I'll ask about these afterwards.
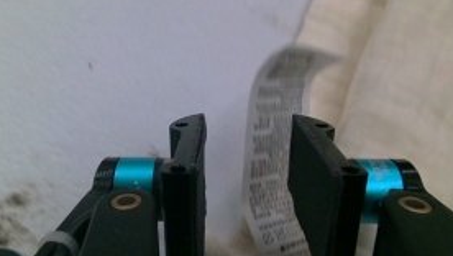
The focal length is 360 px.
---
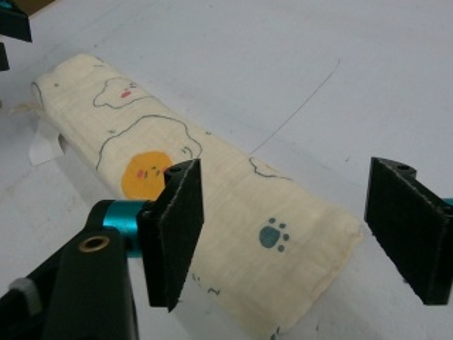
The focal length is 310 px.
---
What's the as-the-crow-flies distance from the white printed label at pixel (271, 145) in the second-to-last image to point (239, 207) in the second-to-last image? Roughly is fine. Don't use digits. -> one inch
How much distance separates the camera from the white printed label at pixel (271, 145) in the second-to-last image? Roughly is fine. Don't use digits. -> five inches
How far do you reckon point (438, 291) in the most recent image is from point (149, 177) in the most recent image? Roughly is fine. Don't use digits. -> six inches
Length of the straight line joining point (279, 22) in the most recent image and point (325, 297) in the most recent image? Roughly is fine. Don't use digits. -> ten inches
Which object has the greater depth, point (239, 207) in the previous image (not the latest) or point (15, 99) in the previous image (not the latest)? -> point (15, 99) in the previous image (not the latest)
